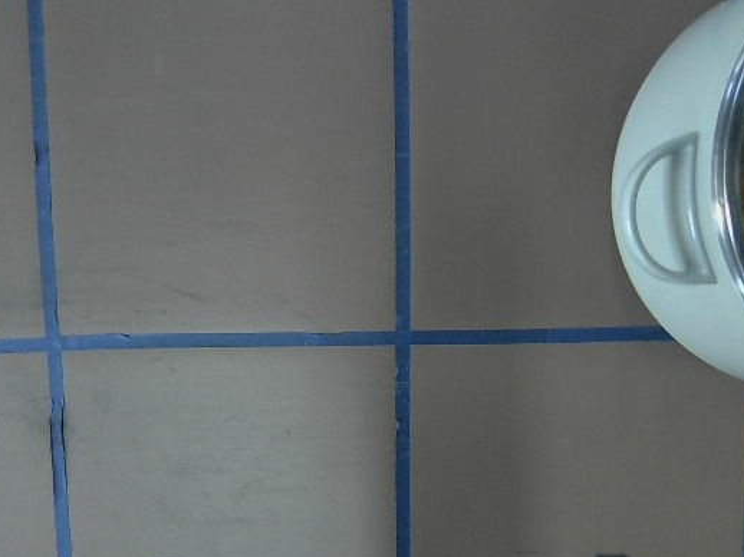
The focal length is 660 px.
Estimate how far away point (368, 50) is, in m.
0.425
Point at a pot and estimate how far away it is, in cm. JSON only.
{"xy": [698, 190], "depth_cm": 30.8}
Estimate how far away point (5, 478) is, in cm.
46.1
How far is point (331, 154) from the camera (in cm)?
43.2
